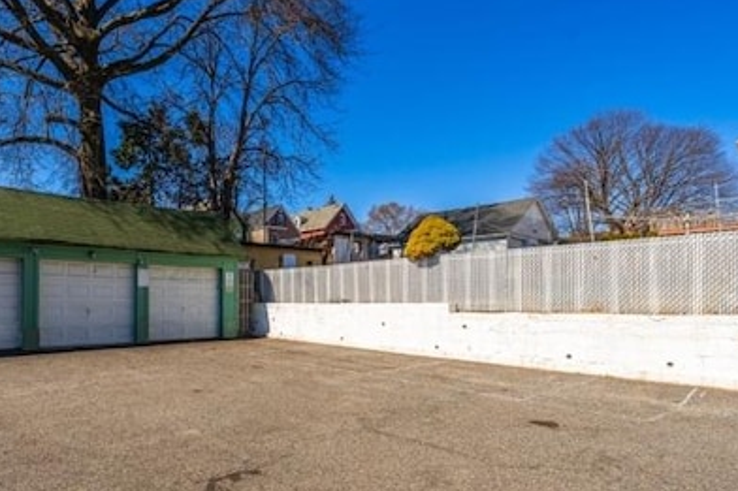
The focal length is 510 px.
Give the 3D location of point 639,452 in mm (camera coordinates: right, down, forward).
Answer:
(2449, 1953, 5111)

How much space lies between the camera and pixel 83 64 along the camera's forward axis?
53.1ft

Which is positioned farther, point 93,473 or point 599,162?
point 599,162

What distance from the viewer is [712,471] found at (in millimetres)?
4651

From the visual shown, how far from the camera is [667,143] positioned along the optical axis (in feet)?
118

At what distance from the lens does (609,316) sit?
9879 millimetres

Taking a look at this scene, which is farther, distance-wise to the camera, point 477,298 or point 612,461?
point 477,298

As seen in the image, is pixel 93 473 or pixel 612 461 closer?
pixel 93 473

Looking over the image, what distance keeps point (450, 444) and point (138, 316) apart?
11.3 m

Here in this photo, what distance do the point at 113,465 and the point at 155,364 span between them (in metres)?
6.40

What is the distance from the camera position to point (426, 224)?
43.6 ft

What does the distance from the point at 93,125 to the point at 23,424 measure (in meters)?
14.4

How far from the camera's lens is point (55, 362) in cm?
949

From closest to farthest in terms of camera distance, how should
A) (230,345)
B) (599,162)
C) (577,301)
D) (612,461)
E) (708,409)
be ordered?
(612,461) → (708,409) → (577,301) → (230,345) → (599,162)

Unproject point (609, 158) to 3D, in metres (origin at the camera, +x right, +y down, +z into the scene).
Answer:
(14.97, -5.27, 37.37)

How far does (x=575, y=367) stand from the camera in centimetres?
1007

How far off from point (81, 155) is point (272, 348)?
10.1 meters

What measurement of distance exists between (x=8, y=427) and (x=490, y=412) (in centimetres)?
557

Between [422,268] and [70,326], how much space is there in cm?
911

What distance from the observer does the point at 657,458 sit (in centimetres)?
496

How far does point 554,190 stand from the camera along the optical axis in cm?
3847

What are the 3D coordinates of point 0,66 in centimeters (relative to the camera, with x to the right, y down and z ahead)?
(-1124, -548, 1466)

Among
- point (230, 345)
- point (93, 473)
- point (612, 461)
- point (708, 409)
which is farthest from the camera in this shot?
point (230, 345)
